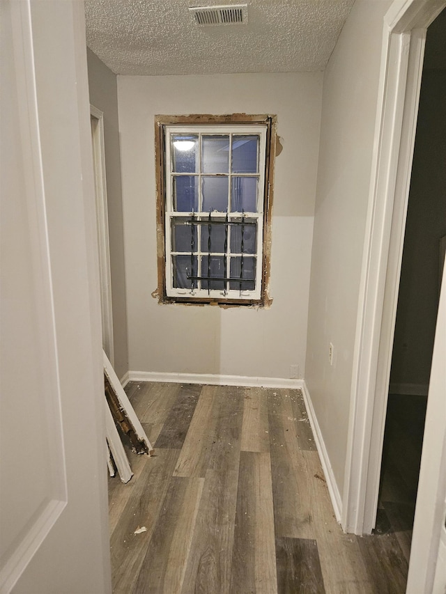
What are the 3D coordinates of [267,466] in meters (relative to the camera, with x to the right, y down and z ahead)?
(0.28, 1.06, 2.22)

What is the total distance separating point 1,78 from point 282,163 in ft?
8.99

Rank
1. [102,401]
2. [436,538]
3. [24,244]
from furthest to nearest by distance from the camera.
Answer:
[102,401] → [436,538] → [24,244]

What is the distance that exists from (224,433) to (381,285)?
1636 millimetres

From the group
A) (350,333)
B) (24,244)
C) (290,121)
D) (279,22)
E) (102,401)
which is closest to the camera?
(24,244)

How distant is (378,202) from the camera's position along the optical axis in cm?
143

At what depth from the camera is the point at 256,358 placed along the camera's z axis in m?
3.27

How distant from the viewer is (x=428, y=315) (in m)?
3.10

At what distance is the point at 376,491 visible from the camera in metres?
1.67

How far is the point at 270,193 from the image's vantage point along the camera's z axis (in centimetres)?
298

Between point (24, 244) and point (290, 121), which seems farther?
point (290, 121)

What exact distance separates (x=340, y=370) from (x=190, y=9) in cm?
214

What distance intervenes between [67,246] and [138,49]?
251 centimetres

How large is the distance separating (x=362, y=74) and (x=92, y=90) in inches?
72.0

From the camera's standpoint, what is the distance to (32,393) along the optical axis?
0.52m

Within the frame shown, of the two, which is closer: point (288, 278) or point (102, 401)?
point (102, 401)

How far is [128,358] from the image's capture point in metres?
3.40

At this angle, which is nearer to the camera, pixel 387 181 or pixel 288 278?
pixel 387 181

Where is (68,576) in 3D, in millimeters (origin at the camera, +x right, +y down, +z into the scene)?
(-262, 475, 605)

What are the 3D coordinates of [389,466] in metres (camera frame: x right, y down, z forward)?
(1.03, 1.05, 2.21)

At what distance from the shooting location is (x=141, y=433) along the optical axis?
2.34 metres

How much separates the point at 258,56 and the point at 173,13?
2.46 ft

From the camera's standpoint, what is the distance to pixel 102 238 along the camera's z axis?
281 centimetres
